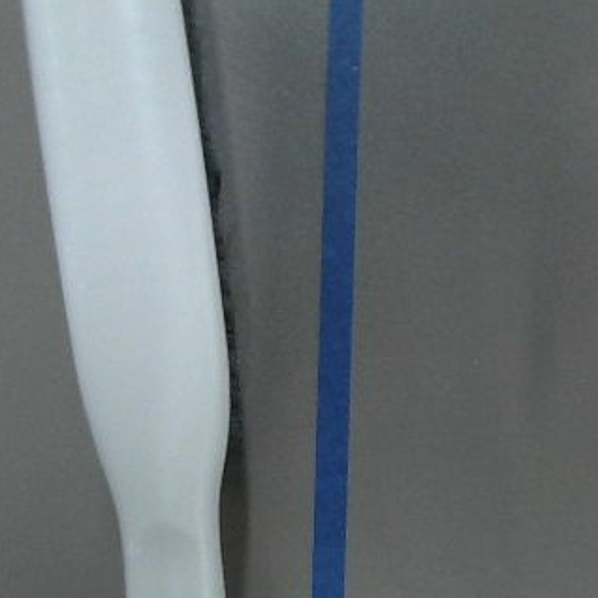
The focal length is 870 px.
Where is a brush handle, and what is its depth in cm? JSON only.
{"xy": [119, 130], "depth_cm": 21.0}
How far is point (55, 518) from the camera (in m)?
0.27
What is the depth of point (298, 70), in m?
0.26
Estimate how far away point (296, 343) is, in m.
0.27
